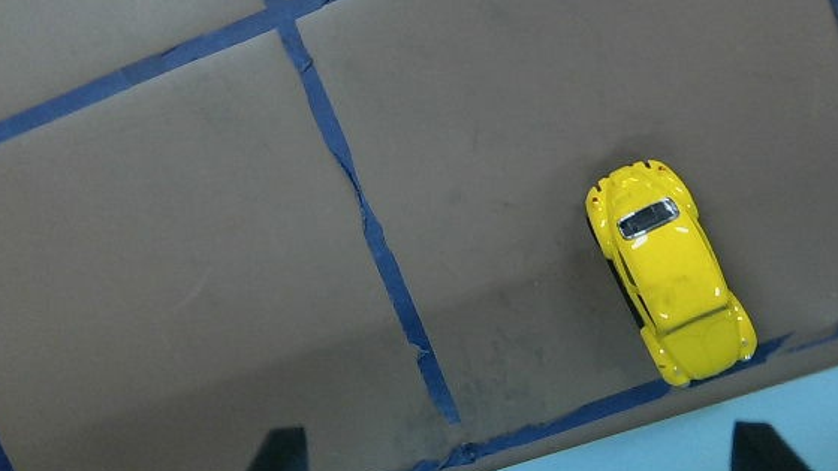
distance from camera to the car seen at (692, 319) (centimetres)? 30.3
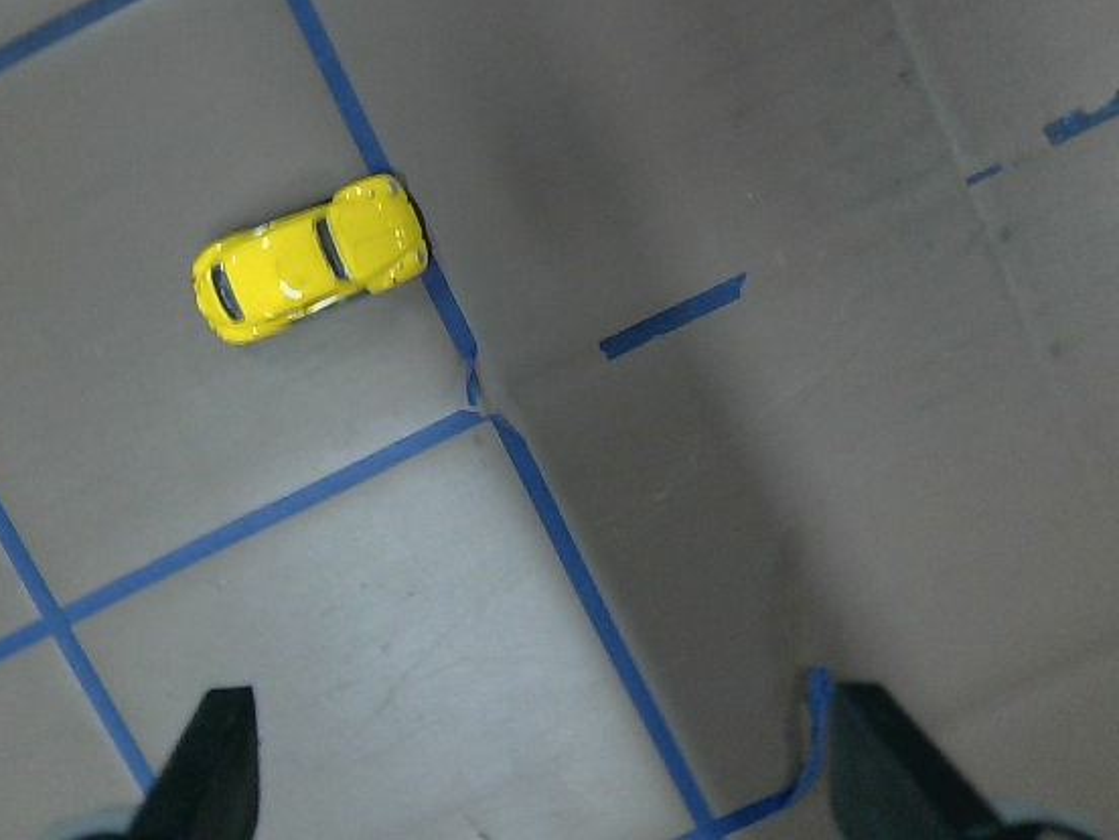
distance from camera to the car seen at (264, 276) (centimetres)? 40.4
